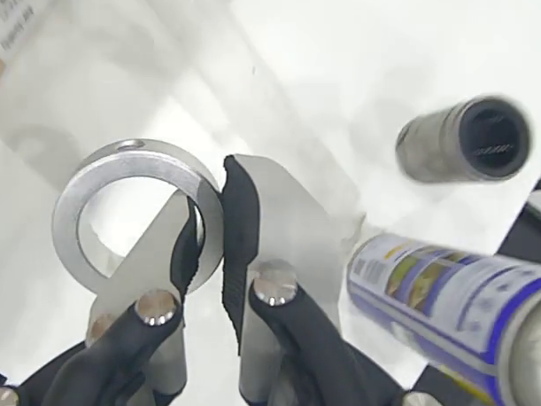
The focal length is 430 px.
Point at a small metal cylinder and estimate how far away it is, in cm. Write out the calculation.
Pixel: (481, 138)
Endpoints: (396, 141), (529, 137)
Apparent span = sqrt((529 - 396)**2 + (141 - 137)**2) = 133 px
True span ~ 8.0 cm
Depth = focal length * true span / apparent span = 430 * 8.0 / 133 = 25.9 cm
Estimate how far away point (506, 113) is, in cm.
24.4
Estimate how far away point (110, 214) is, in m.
0.30
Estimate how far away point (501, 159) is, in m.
0.25
